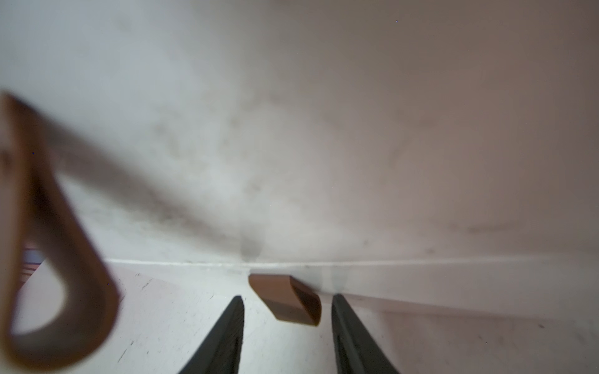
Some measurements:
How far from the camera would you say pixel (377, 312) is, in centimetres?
About 11.1 centimetres
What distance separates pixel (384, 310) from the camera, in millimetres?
About 107 millimetres
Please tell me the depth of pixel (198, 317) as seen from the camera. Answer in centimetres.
About 16.5 centimetres
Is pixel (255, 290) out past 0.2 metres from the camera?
No
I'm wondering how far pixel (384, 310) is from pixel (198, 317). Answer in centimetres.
About 13.8 centimetres
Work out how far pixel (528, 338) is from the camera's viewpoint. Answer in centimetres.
About 8.4 centimetres
